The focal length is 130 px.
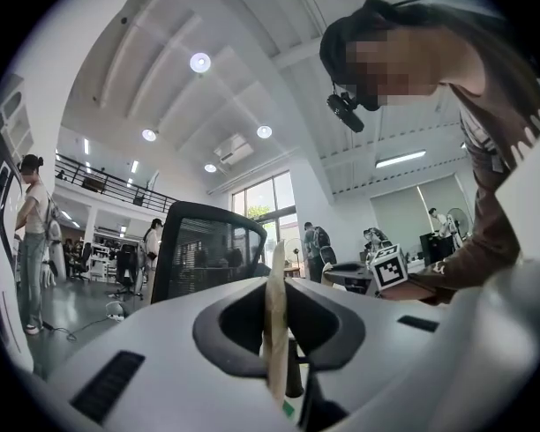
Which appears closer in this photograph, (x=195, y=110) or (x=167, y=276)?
(x=167, y=276)

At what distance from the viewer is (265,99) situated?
11.055ft

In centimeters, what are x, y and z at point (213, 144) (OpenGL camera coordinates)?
(-251.5, 316.1, -520.4)

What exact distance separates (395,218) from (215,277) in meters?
4.731

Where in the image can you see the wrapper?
(276,325)

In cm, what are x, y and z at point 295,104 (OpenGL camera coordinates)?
(26.9, 122.4, -118.9)

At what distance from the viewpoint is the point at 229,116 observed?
4157mm

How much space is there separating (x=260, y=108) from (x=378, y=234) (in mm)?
4979

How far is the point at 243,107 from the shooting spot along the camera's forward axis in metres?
3.805

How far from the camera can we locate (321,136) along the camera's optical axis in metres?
1.873

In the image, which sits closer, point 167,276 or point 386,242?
point 167,276

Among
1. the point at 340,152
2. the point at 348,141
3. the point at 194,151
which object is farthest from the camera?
the point at 194,151

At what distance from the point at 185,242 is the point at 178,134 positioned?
6.495 metres

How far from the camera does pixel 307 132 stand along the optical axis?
1.573m

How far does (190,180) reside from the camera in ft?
19.313

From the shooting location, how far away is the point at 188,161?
18.905 ft

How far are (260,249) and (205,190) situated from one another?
7.038m

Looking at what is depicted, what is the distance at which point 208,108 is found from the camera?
12.243 ft
